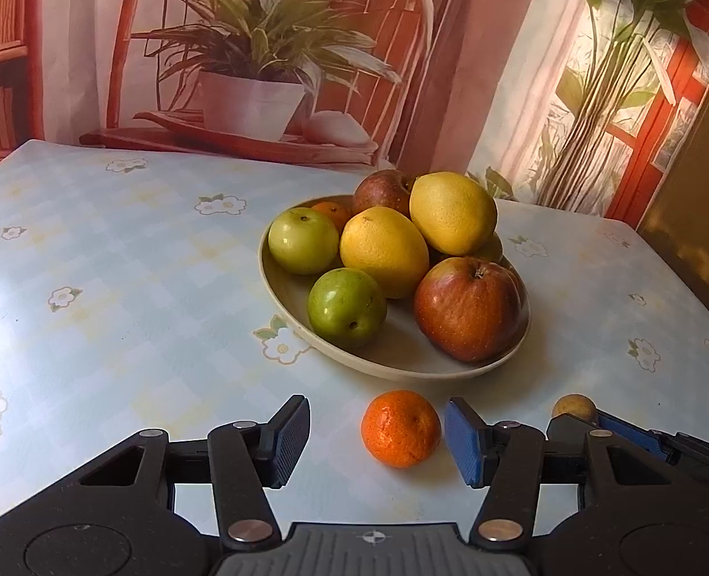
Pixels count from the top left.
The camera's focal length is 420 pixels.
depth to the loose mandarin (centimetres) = 18.9
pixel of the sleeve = not visible
